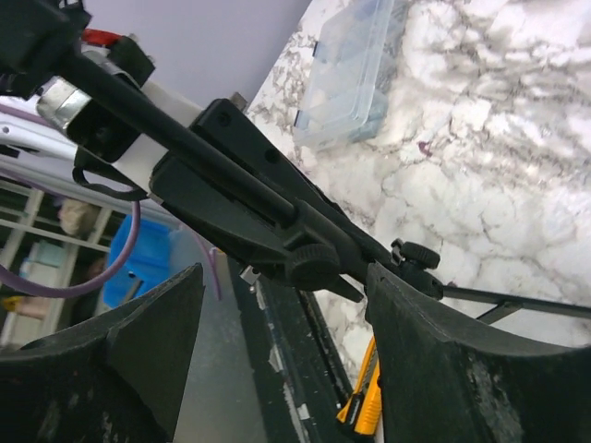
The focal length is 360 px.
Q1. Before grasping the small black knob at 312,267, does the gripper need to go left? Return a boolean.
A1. False

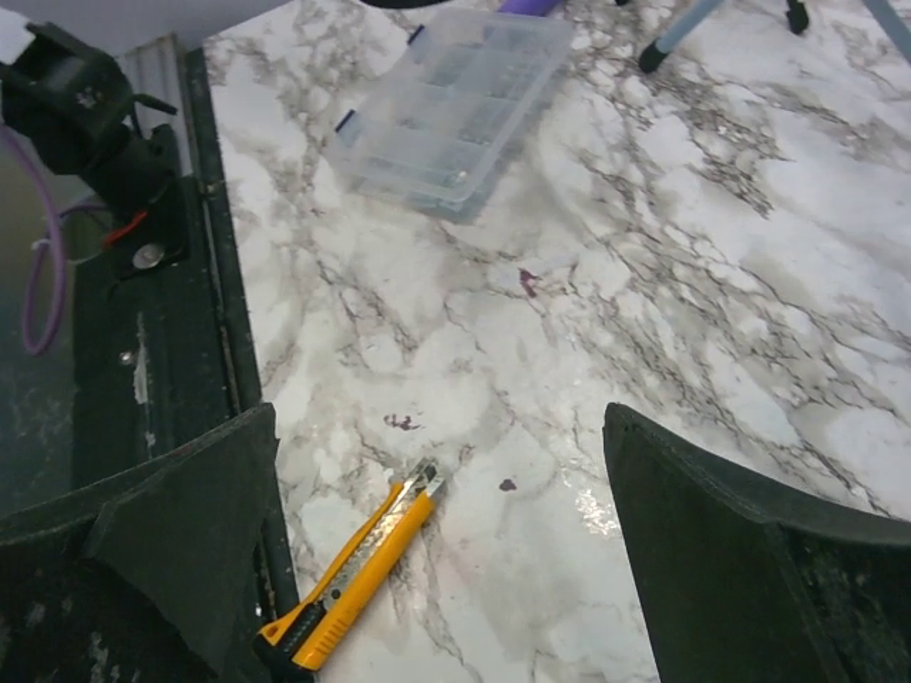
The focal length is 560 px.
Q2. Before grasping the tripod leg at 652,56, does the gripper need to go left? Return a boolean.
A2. False

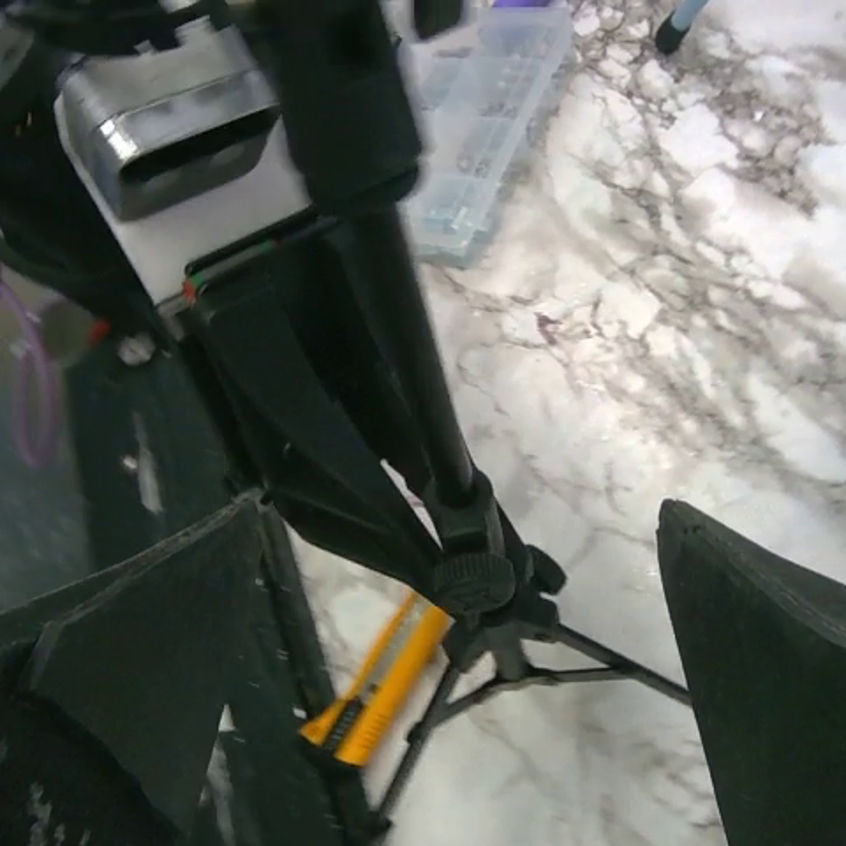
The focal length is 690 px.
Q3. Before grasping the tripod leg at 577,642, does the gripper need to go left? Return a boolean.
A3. False

